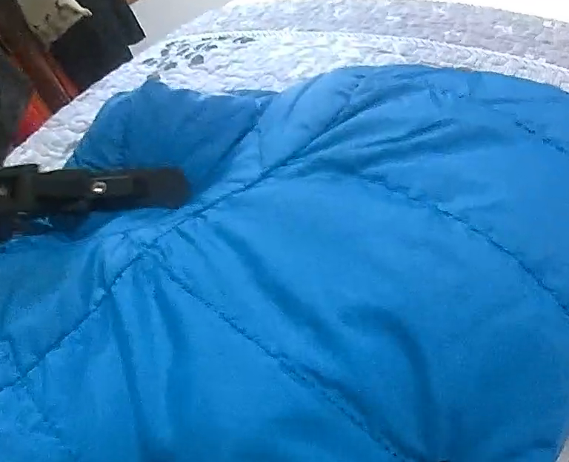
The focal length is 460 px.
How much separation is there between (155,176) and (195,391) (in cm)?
11.0

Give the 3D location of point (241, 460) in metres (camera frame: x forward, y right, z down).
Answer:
(0.100, -0.011, 0.055)

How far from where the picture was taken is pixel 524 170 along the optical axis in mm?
147

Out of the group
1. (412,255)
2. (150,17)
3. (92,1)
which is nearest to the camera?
(412,255)

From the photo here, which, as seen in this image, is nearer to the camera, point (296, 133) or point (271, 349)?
point (271, 349)

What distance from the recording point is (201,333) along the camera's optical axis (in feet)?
0.42

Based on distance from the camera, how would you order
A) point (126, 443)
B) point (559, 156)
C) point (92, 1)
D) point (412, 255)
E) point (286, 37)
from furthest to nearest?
point (92, 1)
point (286, 37)
point (559, 156)
point (412, 255)
point (126, 443)

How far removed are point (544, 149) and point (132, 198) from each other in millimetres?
169

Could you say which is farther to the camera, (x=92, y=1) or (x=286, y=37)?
(x=92, y=1)

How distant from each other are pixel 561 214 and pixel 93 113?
551 millimetres

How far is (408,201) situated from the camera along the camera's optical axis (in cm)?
14.5

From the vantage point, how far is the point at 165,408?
11.3 cm

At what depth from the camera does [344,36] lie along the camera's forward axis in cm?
47.7

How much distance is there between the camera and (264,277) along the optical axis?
0.13 m

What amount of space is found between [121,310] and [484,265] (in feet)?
0.37

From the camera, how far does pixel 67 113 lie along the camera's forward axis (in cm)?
59.9

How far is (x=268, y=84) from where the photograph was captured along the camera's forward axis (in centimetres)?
43.1

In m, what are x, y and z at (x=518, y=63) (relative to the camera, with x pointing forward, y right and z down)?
(0.355, 0.203, -0.165)

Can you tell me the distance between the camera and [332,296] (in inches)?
4.88

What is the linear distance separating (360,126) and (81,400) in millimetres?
138

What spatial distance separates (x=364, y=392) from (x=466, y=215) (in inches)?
2.60

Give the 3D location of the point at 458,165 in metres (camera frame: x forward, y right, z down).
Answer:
(0.151, 0.060, -0.025)

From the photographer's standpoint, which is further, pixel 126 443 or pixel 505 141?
pixel 505 141
